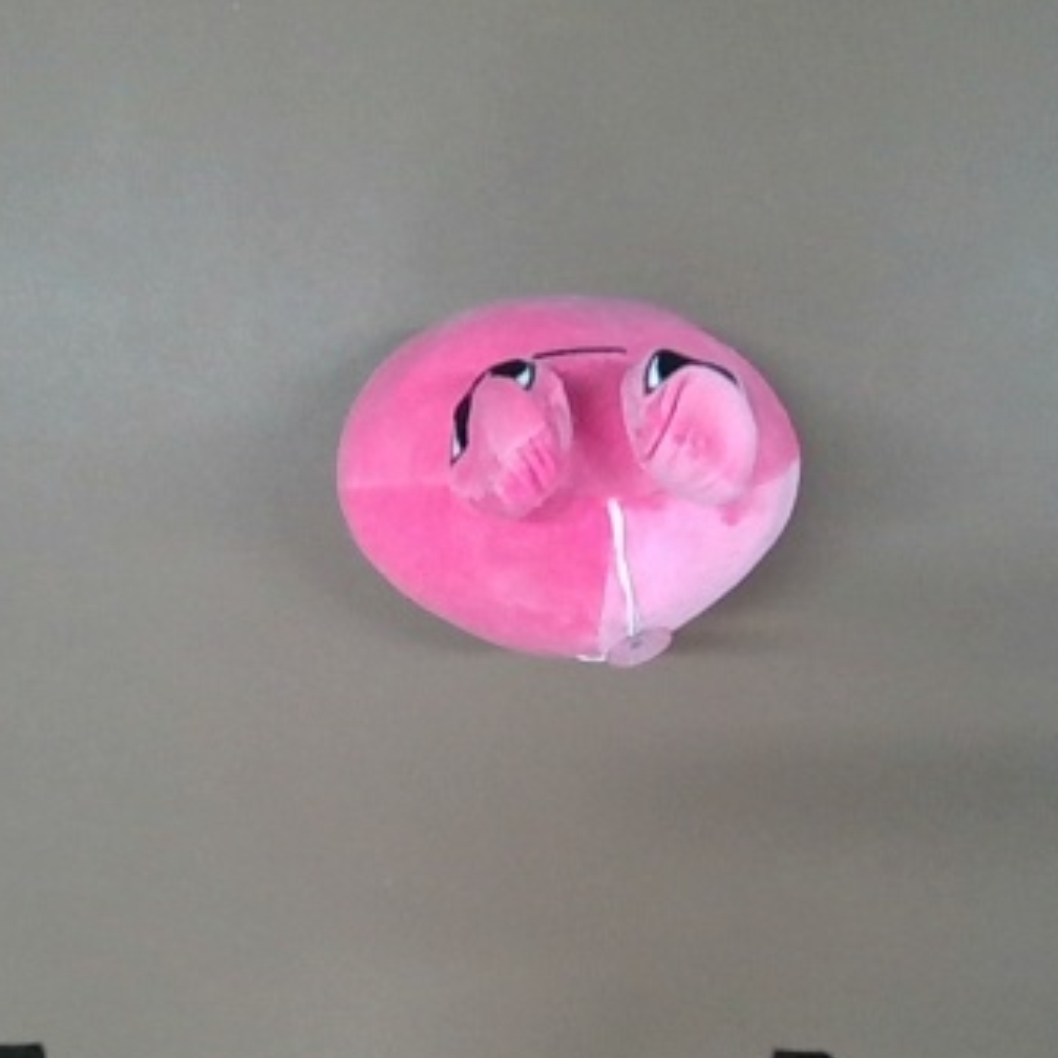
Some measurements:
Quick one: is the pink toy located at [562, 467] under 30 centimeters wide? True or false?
True.
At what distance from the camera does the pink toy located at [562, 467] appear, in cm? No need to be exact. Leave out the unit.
42
